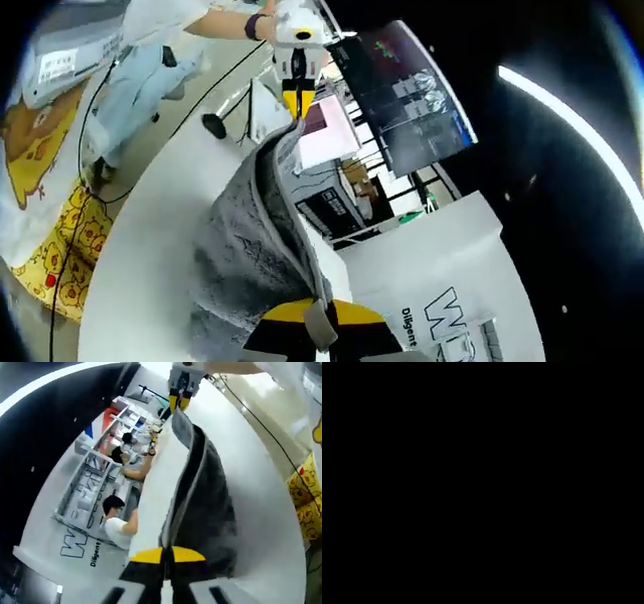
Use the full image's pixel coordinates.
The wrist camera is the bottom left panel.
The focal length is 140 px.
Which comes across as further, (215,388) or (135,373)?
(135,373)

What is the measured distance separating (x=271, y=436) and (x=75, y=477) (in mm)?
3507

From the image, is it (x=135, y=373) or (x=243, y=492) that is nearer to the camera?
(x=243, y=492)

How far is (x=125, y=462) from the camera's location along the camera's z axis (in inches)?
82.60

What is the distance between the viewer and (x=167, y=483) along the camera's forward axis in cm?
105.0

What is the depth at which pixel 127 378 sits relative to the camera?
16.029 feet

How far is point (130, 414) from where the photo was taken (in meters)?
5.028

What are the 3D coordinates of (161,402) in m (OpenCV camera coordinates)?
(-0.026, -1.597, 2.339)

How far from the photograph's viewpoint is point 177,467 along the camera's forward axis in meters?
1.013

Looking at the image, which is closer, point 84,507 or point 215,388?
point 215,388

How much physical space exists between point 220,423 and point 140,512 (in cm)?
110.6

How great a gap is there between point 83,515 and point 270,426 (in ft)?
10.665

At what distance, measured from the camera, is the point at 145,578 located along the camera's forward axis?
0.064m

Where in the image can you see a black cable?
(281, 446)

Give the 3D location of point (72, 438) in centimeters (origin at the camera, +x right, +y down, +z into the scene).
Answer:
(-271.6, -134.1, 332.4)

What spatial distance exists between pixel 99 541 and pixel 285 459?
3302mm

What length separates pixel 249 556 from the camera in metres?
0.273

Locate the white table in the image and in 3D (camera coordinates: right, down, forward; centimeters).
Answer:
(273, 524), at (29.4, 10.9, 25.2)

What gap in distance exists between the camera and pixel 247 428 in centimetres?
47.9

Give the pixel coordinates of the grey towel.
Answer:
[206,505]
